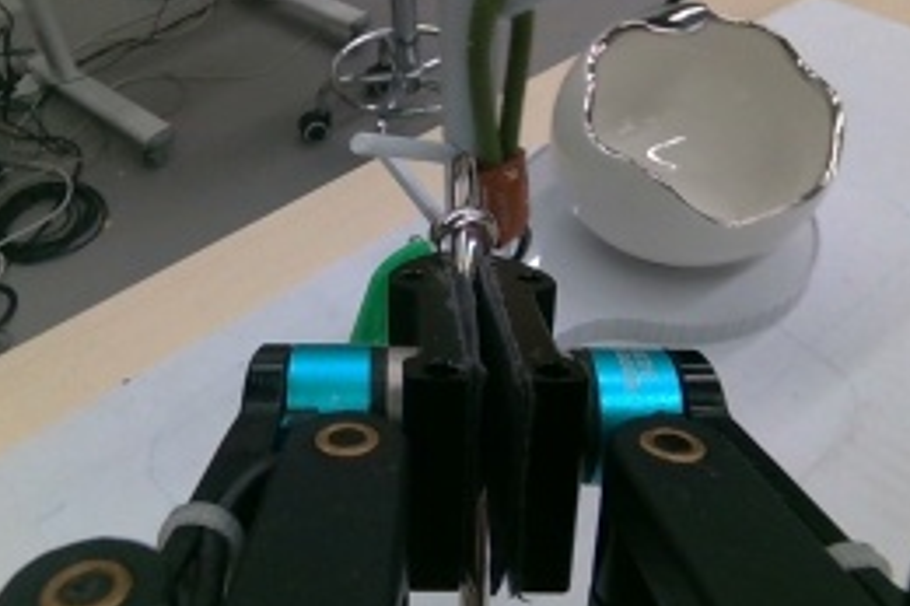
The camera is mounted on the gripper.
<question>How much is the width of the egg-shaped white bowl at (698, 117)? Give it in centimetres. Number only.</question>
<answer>13.5</answer>
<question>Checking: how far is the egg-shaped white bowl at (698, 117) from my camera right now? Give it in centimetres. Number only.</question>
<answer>41.2</answer>
